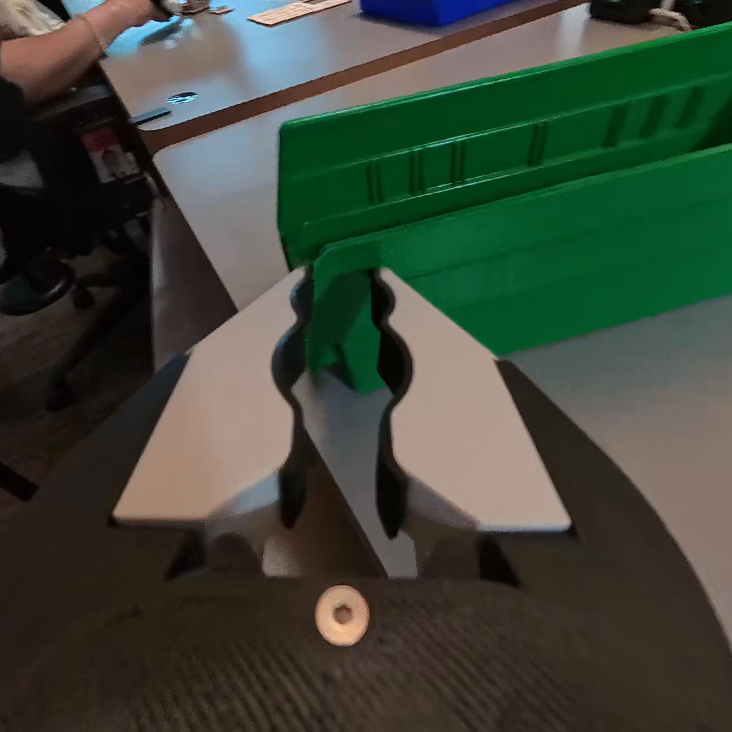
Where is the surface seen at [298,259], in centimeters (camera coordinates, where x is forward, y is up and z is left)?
(23.4, 6.0, 3.7)

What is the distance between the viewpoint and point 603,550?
66 mm

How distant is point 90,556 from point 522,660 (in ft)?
0.18

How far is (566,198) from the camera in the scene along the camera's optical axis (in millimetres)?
148

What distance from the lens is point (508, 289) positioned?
18.1 cm

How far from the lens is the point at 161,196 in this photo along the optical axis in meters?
0.50

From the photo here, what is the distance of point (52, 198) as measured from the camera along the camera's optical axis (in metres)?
0.67

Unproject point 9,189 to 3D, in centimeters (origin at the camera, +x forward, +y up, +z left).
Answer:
(68.9, 30.3, 60.4)

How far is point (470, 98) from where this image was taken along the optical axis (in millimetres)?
203

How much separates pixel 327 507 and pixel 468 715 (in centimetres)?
15.9

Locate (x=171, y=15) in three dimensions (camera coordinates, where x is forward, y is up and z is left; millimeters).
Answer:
(696, 628, 345)

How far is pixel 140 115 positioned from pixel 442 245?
18.80 inches

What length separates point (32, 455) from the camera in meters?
1.08

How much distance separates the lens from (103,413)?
1130 millimetres

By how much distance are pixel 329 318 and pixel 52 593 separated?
0.12m

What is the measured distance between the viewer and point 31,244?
29.88 inches

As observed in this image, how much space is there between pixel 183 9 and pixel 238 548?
104.7cm

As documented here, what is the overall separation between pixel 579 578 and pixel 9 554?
75 mm
